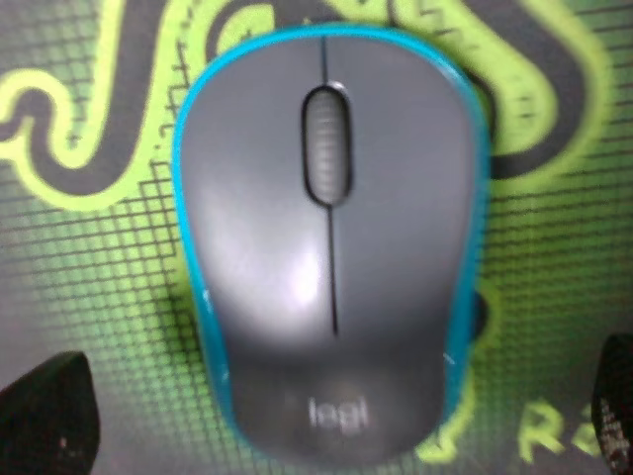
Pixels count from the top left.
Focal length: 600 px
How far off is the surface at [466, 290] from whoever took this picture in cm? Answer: 11.2 cm
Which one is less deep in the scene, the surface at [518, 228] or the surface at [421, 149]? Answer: the surface at [421, 149]
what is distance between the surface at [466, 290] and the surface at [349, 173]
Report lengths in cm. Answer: 3.2 cm
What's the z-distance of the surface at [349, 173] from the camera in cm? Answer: 10.4 cm
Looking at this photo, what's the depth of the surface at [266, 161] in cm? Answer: 10.4 cm
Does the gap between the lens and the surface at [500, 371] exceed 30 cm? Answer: no
